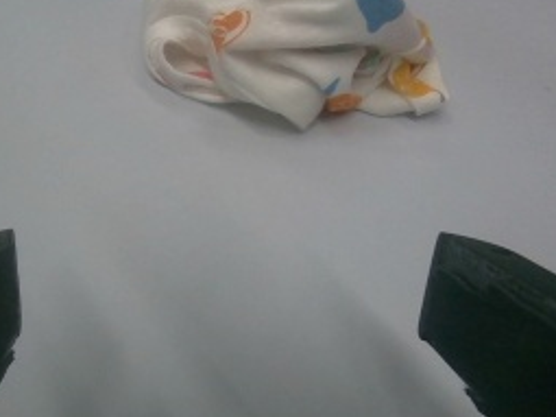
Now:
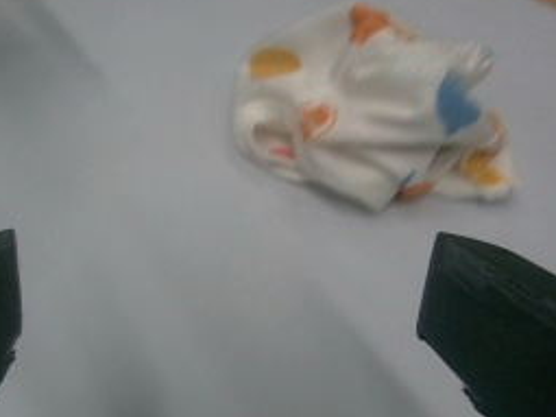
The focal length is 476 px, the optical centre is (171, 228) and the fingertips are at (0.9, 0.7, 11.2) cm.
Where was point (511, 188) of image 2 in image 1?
[441, 100]
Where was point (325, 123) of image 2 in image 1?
[238, 27]
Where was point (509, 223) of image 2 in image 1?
[442, 140]
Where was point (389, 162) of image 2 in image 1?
[311, 69]
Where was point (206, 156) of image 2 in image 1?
[116, 84]
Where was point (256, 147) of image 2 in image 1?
[169, 68]
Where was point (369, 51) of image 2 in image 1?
out of view
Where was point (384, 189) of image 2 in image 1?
[309, 103]
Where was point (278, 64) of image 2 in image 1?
out of view
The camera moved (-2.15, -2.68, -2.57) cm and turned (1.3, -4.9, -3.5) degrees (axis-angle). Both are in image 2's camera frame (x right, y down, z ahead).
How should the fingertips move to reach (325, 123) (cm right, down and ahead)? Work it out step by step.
In image 1: (238, 27)
Lens distortion: small
With the camera's turn undone = (238, 27) rotated by (-1.3, 4.9, 3.5) degrees = (291, 42)
Parallax in y = 42 - 123 = -81 px
Pixels from centre = 42 - 228 = -186 px
Depth = (focal length * move down - pixels from centre * move ahead) / parallax = (476 * (-2.68) - (-186) * (-2.57)) / (-81) = (-1275.68 - 478.02) / (-81) = -1753.7 / (-81) = 21.7 cm
Right of the camera = (x - centre x) * depth / focal length = (325 - 171) * 21.7 / 476 = 7.0 cm
Down from the camera = (y - centre y) * depth / focal length = (123 - 228) * 21.7 / 476 = -4.8 cm
Offset = (right, down, depth) - fingertips = (7.0, -4.8, 21.7) - (0.9, 0.7, 11.2) = (6.1, -5.5, 10.5) cm
Would the fingertips close on that exact spot? no
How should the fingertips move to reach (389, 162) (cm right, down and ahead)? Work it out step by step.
In image 1: (311, 69)
Lens distortion: small
With the camera's turn undone = (311, 69) rotated by (-1.3, 4.9, 3.5) degrees = (365, 87)
Parallax in y = 87 - 162 = -75 px
Pixels from centre = 87 - 228 = -141 px
Depth = (focal length * move down - pixels from centre * move ahead) / parallax = (476 * (-2.68) - (-141) * (-2.57)) / (-75) = (-1275.68 - 362.37) / (-75) = -1638.05 / (-75) = 21.8 cm
Right of the camera = (x - centre x) * depth / focal length = (389 - 171) * 21.8 / 476 = 10.0 cm
Down from the camera = (y - centre y) * depth / focal length = (162 - 228) * 21.8 / 476 = -3.0 cm
Offset = (right, down, depth) - fingertips = (10.0, -3.0, 21.8) - (0.9, 0.7, 11.2) = (9.1, -3.7, 10.6) cm
Would the fingertips close on that exact spot? no
